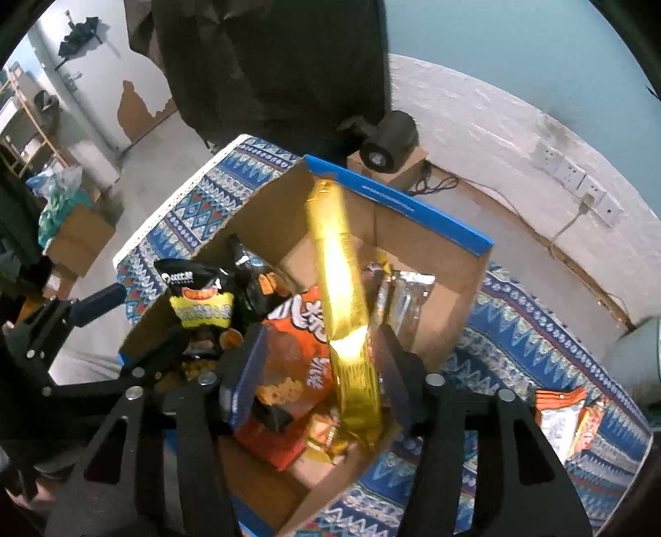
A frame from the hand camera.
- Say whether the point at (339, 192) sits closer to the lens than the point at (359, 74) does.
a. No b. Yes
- b. Yes
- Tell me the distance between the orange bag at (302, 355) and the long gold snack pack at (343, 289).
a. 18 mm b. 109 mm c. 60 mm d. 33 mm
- c. 60 mm
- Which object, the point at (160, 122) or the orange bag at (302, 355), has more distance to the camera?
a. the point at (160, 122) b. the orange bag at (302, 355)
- a. the point at (160, 122)
